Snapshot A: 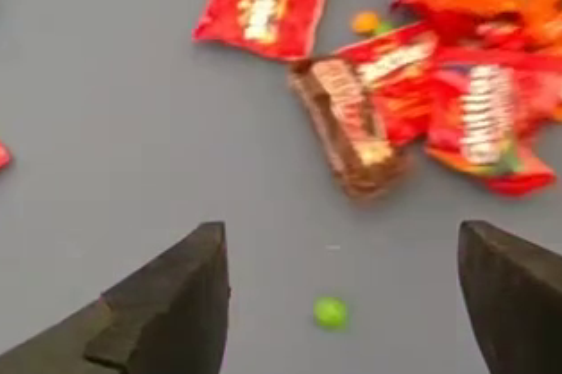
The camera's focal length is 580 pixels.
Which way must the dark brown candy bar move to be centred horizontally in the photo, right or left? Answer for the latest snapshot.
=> Left.
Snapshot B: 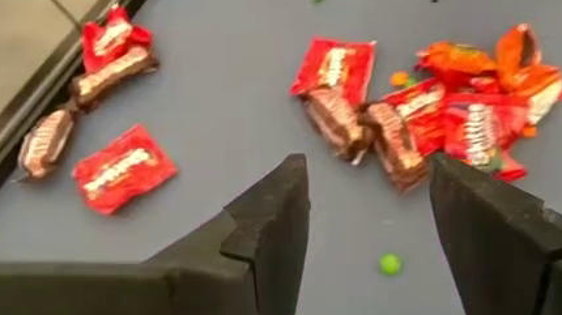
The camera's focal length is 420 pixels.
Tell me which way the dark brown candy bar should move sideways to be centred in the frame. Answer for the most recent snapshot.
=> Right.
